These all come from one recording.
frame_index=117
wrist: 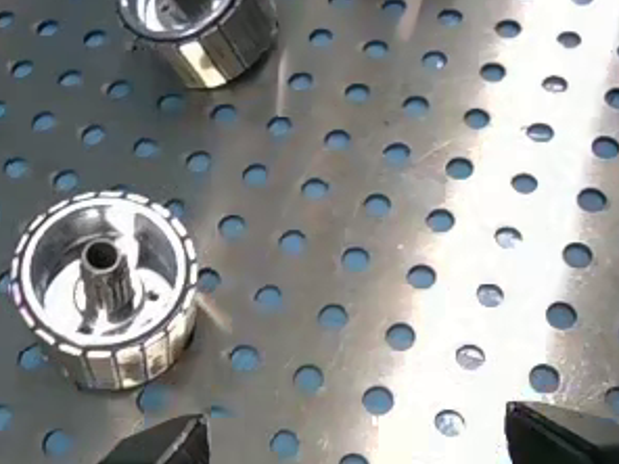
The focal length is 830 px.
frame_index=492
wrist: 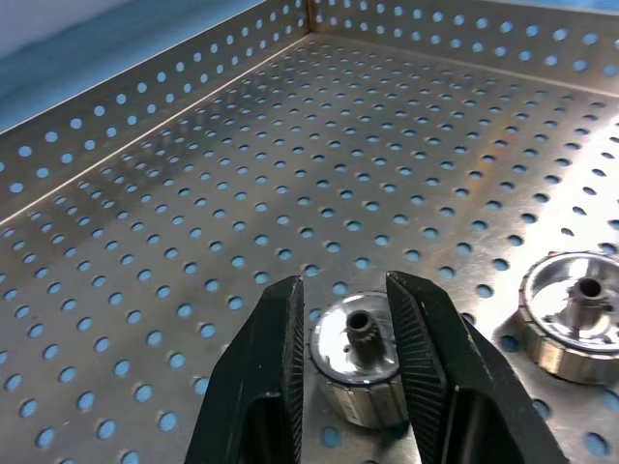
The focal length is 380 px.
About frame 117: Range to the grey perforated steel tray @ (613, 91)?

21.0cm.

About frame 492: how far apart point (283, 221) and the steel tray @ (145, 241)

9.5cm.

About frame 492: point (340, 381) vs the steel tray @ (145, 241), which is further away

The steel tray @ (145, 241).

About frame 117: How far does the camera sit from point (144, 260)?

18.5cm.

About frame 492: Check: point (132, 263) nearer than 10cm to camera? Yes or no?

No.

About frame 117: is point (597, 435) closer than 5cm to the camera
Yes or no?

No.

